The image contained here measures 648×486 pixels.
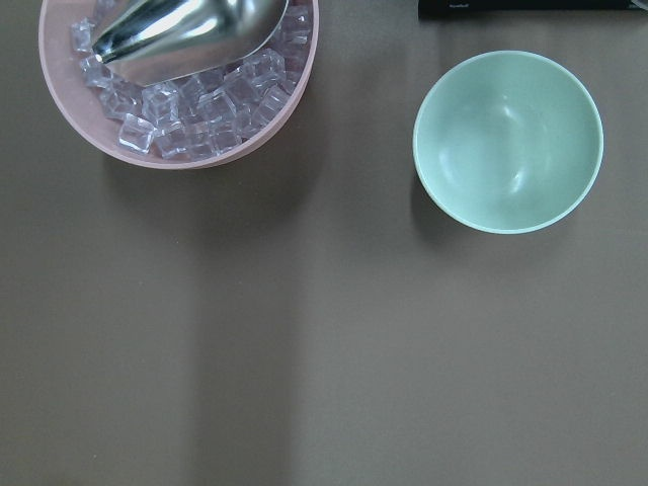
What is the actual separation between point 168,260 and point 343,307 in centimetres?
16.2

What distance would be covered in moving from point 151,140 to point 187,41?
0.268 feet

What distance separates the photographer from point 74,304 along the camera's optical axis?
0.423 metres

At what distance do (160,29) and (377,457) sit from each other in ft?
1.229

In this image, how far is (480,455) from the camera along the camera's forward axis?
15.42 inches

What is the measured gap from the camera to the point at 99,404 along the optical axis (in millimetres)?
418

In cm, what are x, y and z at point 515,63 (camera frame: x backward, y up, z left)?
(-35.5, 13.5, -14.5)

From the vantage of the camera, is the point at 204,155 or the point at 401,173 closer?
the point at 204,155

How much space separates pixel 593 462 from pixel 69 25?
1.776 feet

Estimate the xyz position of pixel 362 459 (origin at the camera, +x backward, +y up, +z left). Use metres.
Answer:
(-0.399, -0.185, -0.032)

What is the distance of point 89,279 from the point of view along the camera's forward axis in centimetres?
42.3

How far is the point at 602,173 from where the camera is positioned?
39.4cm

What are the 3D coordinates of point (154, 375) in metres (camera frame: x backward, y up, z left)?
(-0.415, -0.119, 0.152)

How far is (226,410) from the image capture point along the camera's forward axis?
409 millimetres

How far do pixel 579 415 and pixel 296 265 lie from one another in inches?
10.53

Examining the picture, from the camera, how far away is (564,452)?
1.269 ft

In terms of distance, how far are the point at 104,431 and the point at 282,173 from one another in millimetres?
279

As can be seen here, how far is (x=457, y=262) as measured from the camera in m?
0.400

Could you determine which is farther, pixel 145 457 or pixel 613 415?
pixel 145 457

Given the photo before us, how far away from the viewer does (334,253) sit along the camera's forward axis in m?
0.408

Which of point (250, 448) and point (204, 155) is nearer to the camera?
point (204, 155)
